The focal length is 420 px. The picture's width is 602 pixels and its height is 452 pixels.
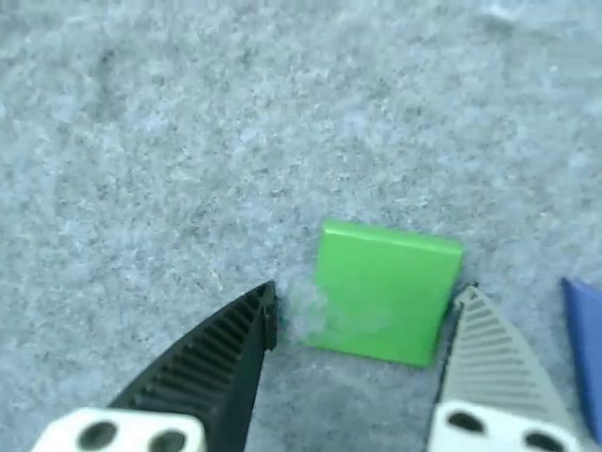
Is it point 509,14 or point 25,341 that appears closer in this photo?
point 509,14

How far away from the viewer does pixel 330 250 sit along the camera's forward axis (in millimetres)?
106

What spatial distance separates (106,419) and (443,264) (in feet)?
0.254

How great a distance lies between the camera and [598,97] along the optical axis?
3.80 inches

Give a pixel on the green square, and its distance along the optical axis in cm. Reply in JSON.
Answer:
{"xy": [385, 303], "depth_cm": 10.8}

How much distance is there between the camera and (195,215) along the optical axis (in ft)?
0.378

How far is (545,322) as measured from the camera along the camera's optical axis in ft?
0.376

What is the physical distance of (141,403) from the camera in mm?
81

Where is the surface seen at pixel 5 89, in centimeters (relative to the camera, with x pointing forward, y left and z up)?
(11.1, 7.8, 3.6)

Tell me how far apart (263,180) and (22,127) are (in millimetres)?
67

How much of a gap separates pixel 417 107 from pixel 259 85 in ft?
0.126

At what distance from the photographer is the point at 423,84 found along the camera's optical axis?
0.100 meters

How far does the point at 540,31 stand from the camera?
94mm

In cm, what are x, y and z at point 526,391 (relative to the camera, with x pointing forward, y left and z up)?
(8.1, -4.3, -3.1)

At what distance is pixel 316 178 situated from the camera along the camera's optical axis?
10.9cm

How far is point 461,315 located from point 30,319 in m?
0.126

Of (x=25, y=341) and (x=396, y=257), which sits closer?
(x=396, y=257)
